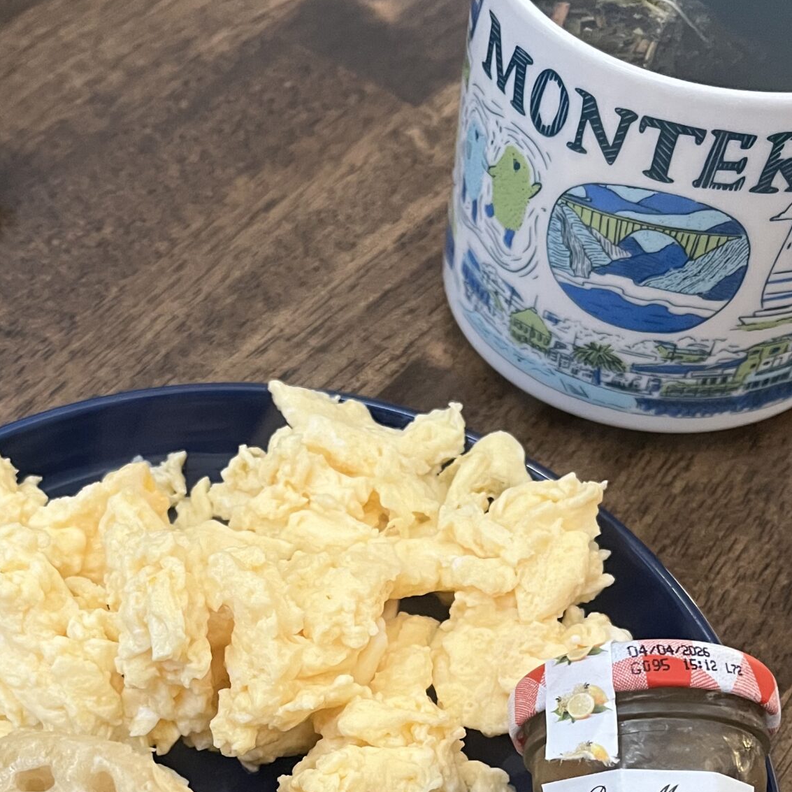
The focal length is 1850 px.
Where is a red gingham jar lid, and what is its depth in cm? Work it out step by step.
Location: (665, 672)
Opposite edges: (514, 690), (769, 672)
Size in pixels = √((769 - 514)² + (690 - 672)²) = 256 px
Physical size ≈ 4.2 cm
Depth = focal length × physical size / size in pixels = 1850 × 4.2 / 256 = 30.4 cm
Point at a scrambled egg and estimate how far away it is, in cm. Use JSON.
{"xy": [237, 612], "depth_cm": 32.2}
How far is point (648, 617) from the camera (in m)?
0.345
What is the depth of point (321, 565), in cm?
33.1
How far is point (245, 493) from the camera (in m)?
0.352
